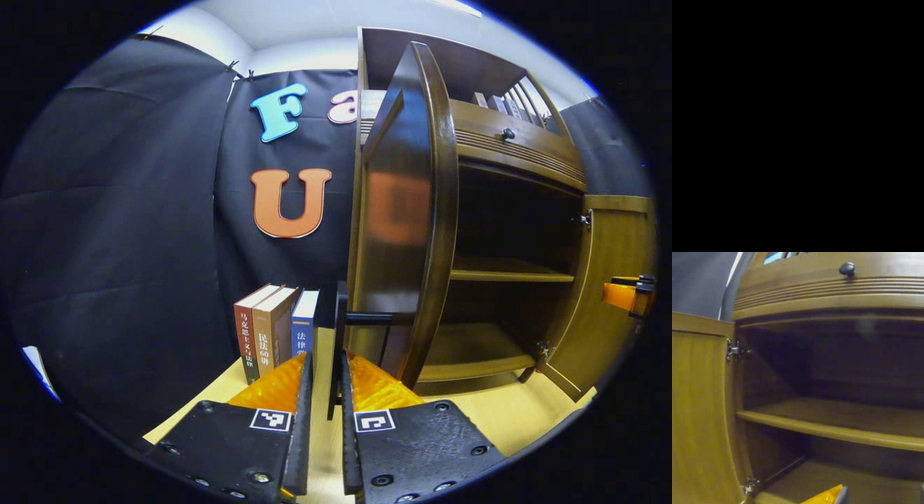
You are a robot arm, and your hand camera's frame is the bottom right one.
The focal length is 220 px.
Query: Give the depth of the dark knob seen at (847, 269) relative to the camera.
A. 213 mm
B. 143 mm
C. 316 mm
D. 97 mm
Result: C. 316 mm
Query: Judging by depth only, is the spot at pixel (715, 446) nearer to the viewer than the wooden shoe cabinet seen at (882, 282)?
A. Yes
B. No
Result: B. No
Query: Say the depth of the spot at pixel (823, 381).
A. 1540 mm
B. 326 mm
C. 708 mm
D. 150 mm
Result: C. 708 mm
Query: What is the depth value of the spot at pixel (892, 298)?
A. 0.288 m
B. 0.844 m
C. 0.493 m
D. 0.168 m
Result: A. 0.288 m
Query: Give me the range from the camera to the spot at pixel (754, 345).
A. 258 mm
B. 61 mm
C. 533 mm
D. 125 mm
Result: C. 533 mm
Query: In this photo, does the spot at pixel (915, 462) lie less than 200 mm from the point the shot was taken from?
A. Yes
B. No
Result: B. No
